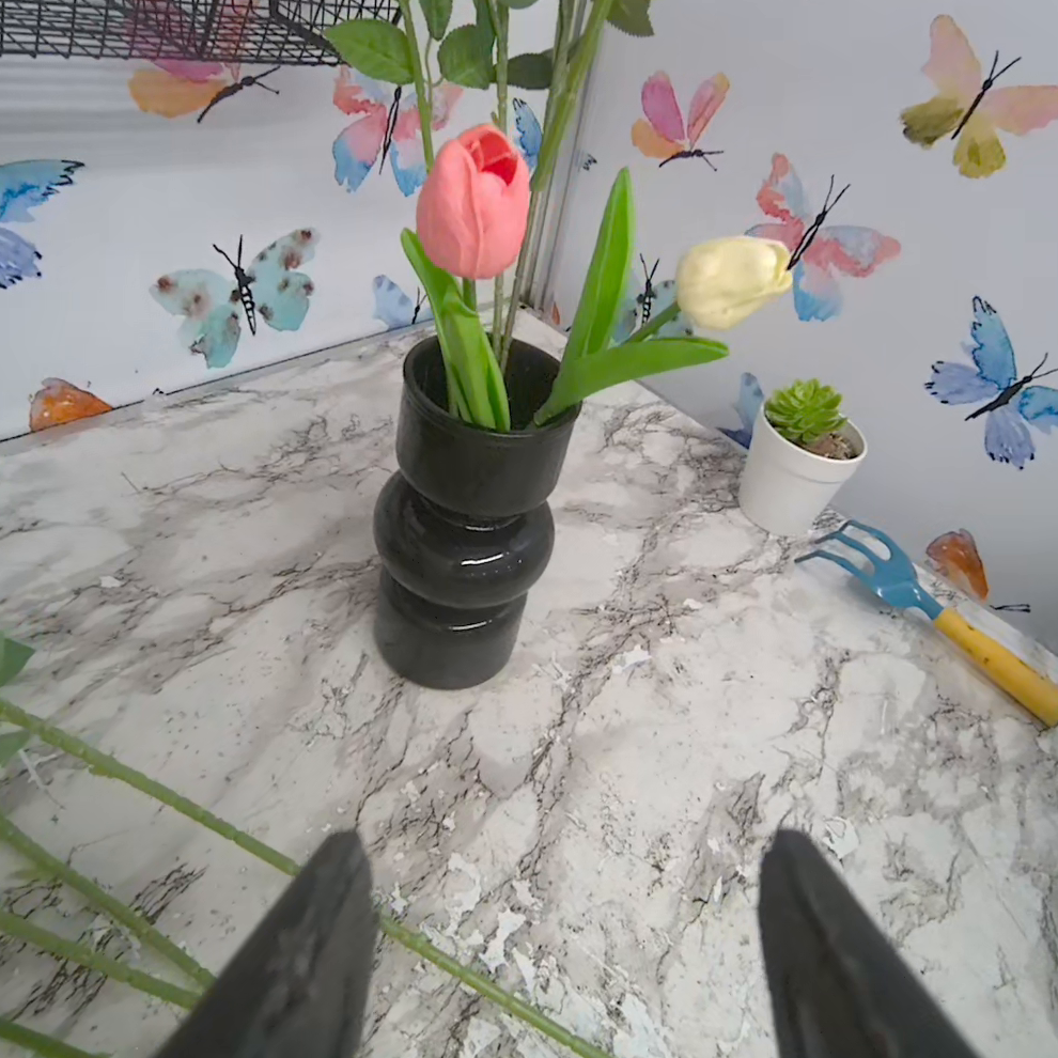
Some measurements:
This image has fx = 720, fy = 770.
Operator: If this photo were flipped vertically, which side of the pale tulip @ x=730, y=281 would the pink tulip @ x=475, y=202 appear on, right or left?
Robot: left
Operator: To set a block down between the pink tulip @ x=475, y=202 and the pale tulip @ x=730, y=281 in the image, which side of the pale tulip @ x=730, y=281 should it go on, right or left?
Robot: left
